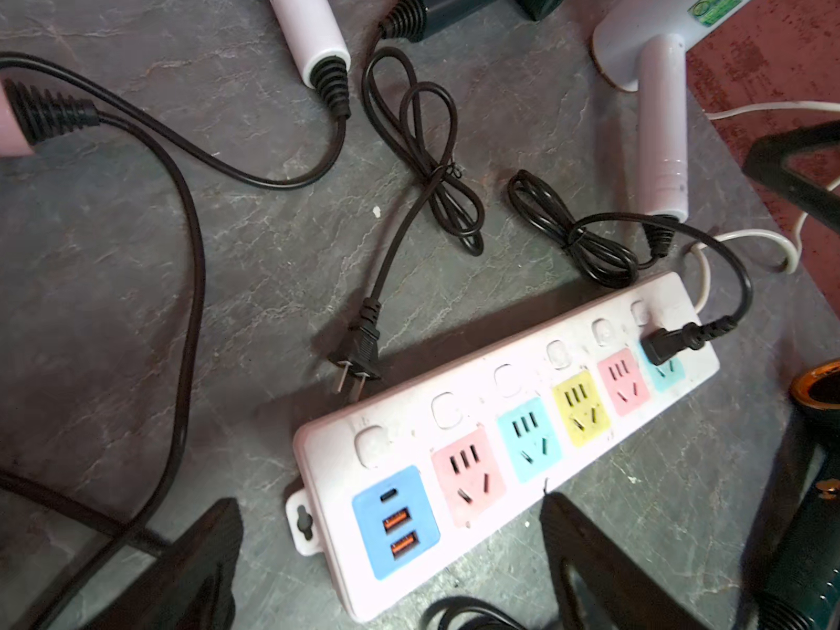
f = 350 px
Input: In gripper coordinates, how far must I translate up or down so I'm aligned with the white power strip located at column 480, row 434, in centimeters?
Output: down by 4.7
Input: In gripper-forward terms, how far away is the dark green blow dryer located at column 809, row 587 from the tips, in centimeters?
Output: 7.2
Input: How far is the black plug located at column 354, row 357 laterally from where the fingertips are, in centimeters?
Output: left by 1.8
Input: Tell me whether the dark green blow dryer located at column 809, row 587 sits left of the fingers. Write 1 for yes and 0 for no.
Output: 0
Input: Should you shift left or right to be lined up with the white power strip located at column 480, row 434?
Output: right
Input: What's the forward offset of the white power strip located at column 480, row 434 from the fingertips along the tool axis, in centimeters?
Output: 7.4
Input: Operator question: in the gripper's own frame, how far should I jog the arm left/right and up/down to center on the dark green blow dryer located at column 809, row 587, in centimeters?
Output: right by 28.3, down by 17.5
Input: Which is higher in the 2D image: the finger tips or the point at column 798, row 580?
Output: the finger tips
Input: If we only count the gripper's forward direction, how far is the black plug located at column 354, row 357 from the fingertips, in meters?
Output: 0.088
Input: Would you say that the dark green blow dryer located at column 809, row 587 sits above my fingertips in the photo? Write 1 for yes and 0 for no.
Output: 0
